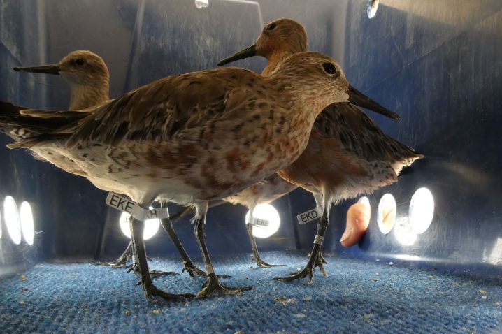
the shorebird near (192, 138) overall length (m) = 0.220
the shorebird near (192, 138) z-depth (m) = 0.248
